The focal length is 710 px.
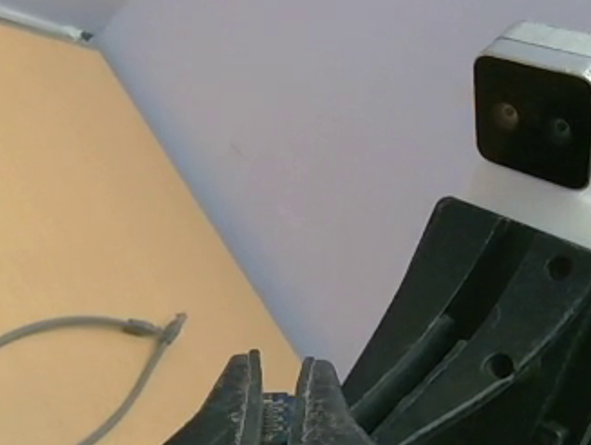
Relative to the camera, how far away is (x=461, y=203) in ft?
0.732

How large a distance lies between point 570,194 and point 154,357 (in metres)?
0.507

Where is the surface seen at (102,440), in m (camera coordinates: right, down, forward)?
(-0.152, 0.171, 0.544)

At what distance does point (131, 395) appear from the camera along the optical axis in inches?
23.67

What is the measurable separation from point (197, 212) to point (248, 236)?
71 millimetres

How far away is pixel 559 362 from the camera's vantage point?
7.79 inches

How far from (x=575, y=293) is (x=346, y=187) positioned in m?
0.677

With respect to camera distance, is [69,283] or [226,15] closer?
[69,283]

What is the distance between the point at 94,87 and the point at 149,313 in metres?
0.346

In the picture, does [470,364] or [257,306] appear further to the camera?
[257,306]

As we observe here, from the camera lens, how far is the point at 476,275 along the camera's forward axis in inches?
8.23

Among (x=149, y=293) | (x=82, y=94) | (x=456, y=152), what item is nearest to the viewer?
(x=149, y=293)

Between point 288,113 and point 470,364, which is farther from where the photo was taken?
point 288,113

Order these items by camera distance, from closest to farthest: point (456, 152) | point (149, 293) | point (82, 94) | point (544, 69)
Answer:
1. point (544, 69)
2. point (149, 293)
3. point (456, 152)
4. point (82, 94)

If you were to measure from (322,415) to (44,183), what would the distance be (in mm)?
646

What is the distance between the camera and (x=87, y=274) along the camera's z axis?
661 mm

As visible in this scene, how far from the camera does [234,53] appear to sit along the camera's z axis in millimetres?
921

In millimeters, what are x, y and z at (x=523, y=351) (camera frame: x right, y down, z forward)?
(62, 35, 188)

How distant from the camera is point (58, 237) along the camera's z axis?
66.1 cm

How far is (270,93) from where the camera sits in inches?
35.53

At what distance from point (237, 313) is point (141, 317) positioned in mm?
166

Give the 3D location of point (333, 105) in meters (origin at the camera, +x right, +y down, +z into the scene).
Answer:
(0.046, -0.138, 0.869)

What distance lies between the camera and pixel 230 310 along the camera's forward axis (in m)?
0.823
